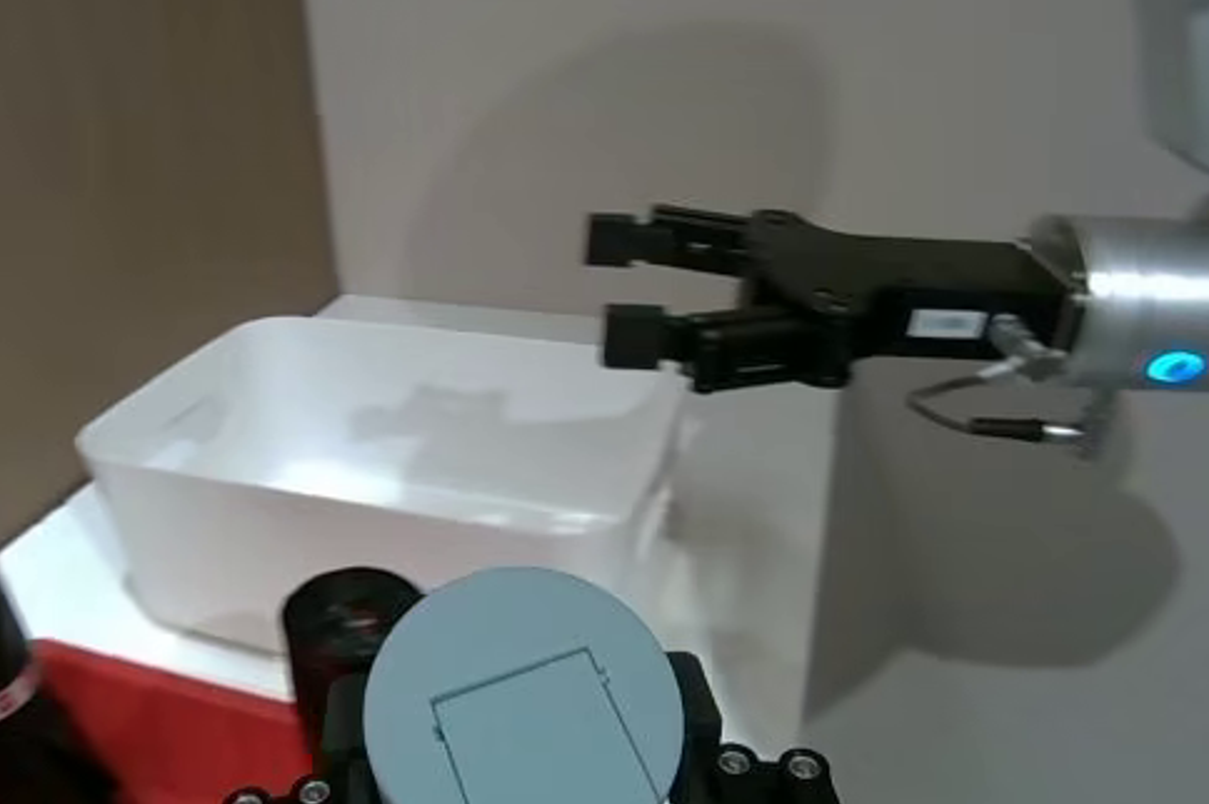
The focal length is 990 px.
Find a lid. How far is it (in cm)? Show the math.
Pixel: (525, 732)
Edges: (363, 737), (683, 737)
Size in pixels = 683 - 363 = 320 px
Actual size ~ 5.1 cm
Distance = focal length * actual size / size in pixels = 990 * 5.1 / 320 = 15.8 cm
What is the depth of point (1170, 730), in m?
0.957
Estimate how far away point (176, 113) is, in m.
0.746
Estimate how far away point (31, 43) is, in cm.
60.8
